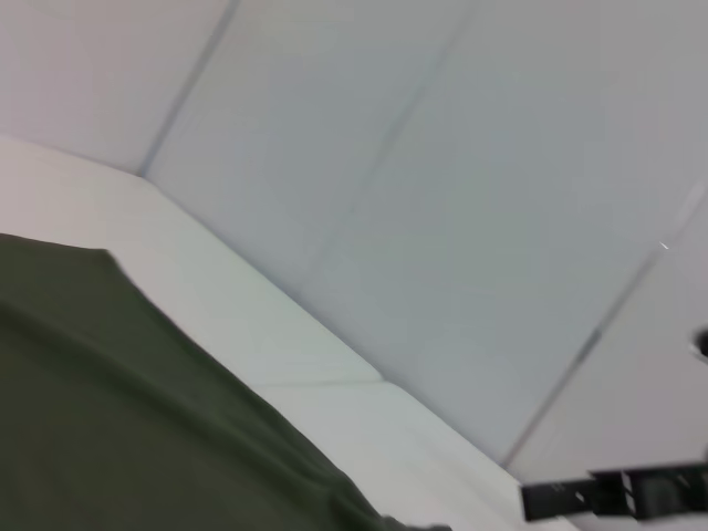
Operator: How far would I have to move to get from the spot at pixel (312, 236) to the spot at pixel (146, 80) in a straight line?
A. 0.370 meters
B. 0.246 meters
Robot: A. 0.370 meters
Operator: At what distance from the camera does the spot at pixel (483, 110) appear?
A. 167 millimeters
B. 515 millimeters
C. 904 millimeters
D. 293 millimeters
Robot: C. 904 millimeters
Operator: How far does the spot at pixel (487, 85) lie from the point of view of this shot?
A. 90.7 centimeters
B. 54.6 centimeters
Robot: A. 90.7 centimeters
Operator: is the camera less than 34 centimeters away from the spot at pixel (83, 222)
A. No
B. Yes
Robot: A. No
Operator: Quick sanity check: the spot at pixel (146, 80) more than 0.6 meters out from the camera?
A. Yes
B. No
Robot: A. Yes
